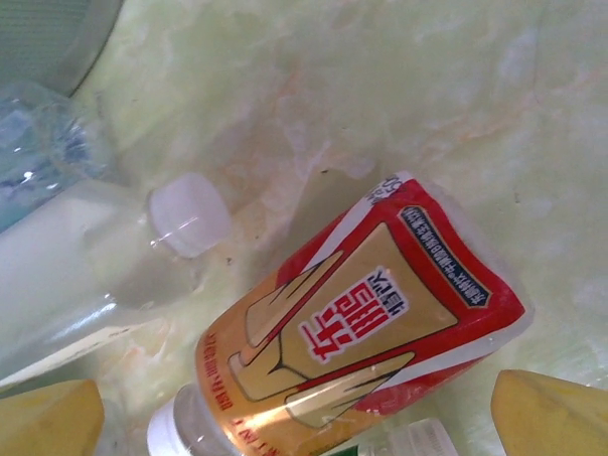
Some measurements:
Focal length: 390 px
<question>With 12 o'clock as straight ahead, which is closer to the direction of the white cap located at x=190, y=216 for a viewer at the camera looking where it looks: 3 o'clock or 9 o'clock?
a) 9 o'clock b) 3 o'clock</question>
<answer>a</answer>
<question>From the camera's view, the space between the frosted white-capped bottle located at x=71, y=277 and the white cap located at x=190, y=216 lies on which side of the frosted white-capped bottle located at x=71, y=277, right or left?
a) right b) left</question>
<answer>a</answer>
